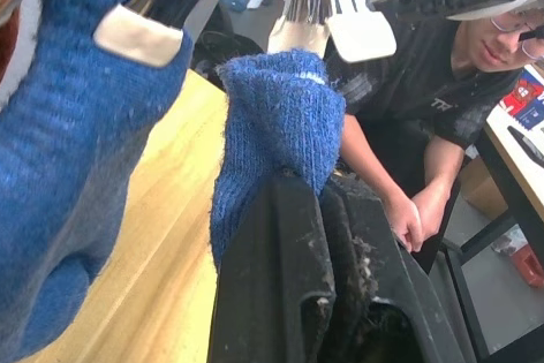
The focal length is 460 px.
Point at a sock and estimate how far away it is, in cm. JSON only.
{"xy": [285, 112], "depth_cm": 8.9}
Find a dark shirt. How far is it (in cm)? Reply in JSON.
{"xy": [410, 84], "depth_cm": 90.9}
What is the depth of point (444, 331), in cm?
6.2
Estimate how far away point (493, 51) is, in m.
0.801
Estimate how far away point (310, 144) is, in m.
0.089
